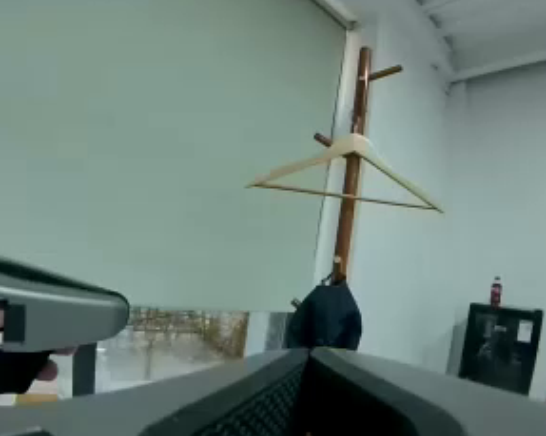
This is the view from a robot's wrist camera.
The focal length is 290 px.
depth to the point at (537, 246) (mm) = 1373
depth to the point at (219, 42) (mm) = 1096
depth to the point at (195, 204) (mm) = 1056
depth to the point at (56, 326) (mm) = 125
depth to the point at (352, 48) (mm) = 1535
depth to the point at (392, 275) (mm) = 1444
